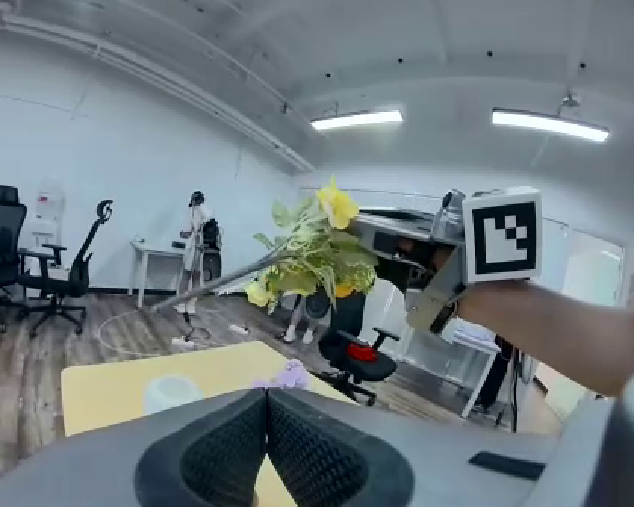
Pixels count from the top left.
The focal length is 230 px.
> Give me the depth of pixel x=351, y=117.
Around 305.3 cm.
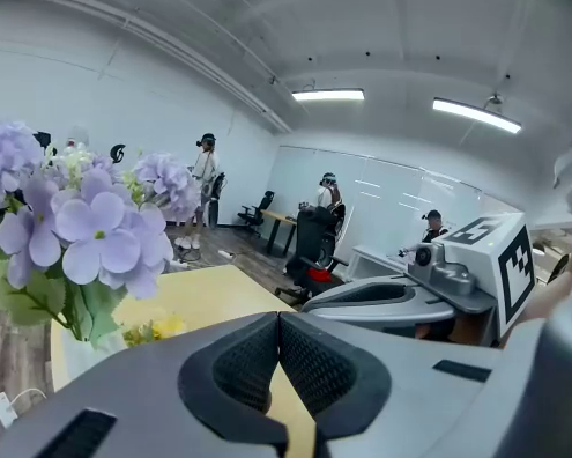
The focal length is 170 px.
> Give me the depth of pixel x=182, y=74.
Around 229.0 cm.
